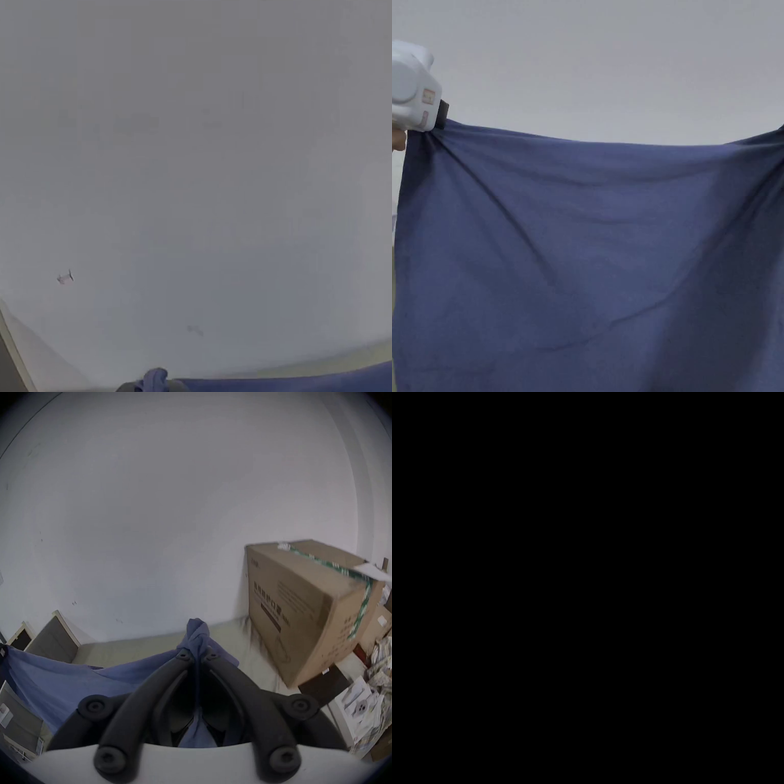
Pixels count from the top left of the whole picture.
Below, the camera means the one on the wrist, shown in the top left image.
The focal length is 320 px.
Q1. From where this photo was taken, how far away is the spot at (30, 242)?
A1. About 792 mm

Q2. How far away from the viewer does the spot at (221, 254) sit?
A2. About 825 mm

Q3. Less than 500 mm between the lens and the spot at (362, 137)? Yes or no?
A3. No

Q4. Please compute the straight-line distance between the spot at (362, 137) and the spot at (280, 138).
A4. About 238 mm

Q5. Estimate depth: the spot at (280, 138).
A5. About 790 mm

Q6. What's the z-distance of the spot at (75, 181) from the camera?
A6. About 777 mm

